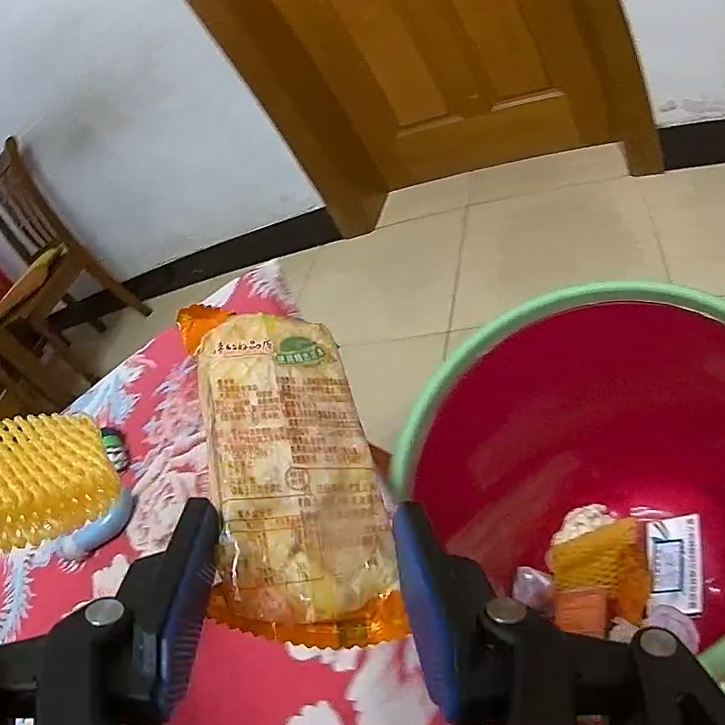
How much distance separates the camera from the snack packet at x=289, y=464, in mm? 118 mm
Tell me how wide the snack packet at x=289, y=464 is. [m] 0.039 m
